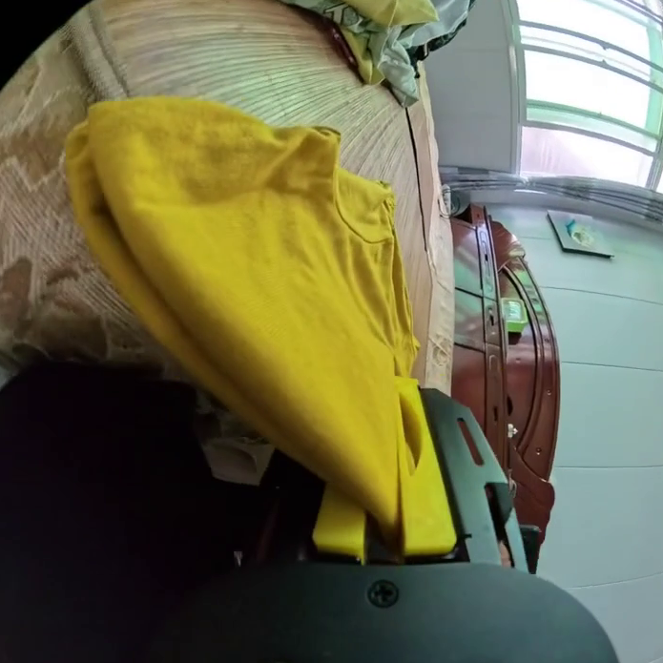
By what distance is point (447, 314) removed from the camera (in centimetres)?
117.4

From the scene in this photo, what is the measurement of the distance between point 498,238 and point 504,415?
150.1 centimetres

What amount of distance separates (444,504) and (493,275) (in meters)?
1.743

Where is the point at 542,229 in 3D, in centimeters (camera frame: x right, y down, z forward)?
(180.8, -103.1, 186.7)

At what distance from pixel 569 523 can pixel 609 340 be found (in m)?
1.180

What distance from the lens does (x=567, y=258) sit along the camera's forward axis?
1.592 m

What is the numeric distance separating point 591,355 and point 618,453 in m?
0.620

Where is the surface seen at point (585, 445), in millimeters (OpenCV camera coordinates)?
(1281, 531, 865)

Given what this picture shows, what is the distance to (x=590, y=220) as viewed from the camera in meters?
1.733

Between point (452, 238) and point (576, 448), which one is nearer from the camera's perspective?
point (576, 448)

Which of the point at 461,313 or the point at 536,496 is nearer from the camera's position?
the point at 536,496

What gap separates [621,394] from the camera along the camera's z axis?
0.898 m

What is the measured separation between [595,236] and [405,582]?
2.971 metres

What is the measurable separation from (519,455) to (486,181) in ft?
7.791

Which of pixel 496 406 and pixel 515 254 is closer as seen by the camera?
pixel 496 406

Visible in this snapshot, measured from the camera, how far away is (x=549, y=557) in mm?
644

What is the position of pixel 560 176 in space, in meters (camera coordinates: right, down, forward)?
(2.051, -1.657, 1.771)

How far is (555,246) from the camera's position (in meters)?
1.704

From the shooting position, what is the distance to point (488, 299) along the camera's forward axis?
1.334 m

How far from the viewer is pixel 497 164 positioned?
1920 millimetres

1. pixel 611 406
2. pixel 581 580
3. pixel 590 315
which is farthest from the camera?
pixel 590 315

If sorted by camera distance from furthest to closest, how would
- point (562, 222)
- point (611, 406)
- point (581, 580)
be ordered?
point (562, 222)
point (611, 406)
point (581, 580)

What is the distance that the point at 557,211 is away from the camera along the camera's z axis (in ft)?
6.353
